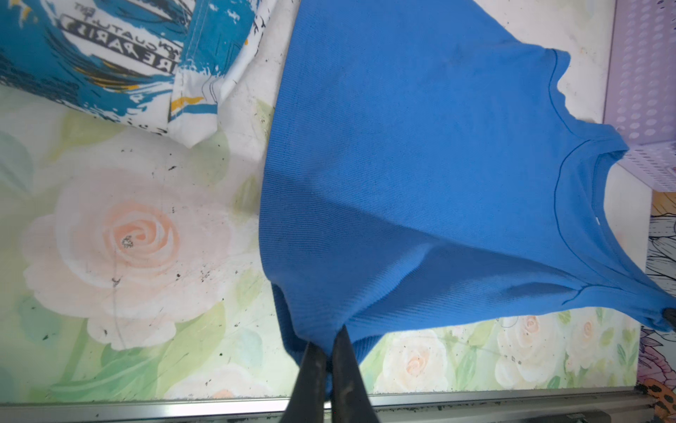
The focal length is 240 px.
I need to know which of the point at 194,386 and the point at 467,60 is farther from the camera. point at 467,60
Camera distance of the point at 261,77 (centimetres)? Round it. 19
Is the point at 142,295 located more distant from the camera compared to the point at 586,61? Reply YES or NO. NO
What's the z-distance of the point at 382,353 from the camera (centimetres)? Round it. 23
